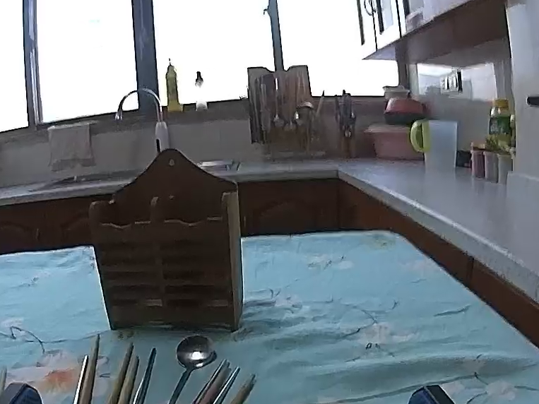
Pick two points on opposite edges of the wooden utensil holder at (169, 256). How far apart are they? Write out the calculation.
Real size ~ 19.5 cm
Opposite edges: (163, 150), (168, 328)
Size in the image = sqrt((168 - 163)**2 + (328 - 150)**2) = 178 px
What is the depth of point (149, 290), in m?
0.449
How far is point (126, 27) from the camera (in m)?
2.001
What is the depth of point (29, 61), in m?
2.037
